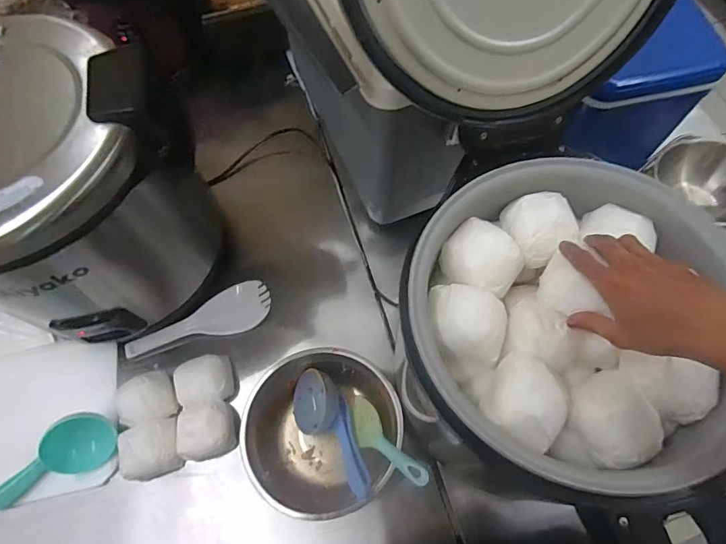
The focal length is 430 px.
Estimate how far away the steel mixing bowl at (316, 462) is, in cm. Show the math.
Endpoints: (321, 347), (321, 520)
True size ≈ 26.6 cm
Size in the image = 520 - 347 = 173 px
Distance = focal length × true size / size in the image = 430 × 26.6 / 173 = 66.1 cm
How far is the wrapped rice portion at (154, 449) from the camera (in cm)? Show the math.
Endpoints: (117, 460), (183, 460)
True size ≈ 10.2 cm
Size in the image = 183 - 117 = 66 px
Distance = focal length × true size / size in the image = 430 × 10.2 / 66 = 66.5 cm
